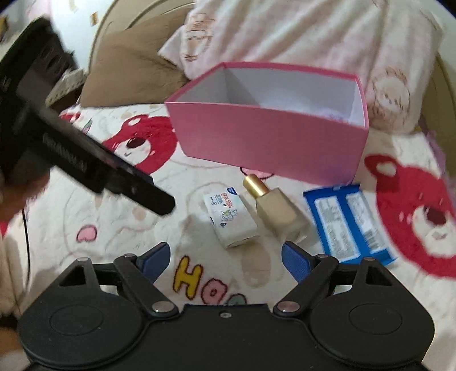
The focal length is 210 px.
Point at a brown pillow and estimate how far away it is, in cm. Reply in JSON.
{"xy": [128, 66], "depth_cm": 50.5}
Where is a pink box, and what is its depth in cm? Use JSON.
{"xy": [271, 143], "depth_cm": 24.7}
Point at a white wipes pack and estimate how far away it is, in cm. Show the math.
Pixel: (231, 220)
Edge pixels: (212, 224), (247, 210)
Size in the image = √((247 − 212)² + (224 − 210)²) = 38 px
True size ≈ 4.1 cm
Depth = focal length × true size / size in the image = 210 × 4.1 / 38 = 22.7 cm
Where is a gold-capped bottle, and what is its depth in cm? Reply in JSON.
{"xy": [279, 211], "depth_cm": 21.5}
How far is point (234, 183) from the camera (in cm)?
28.4
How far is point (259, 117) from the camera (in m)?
0.226
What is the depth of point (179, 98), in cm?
29.4
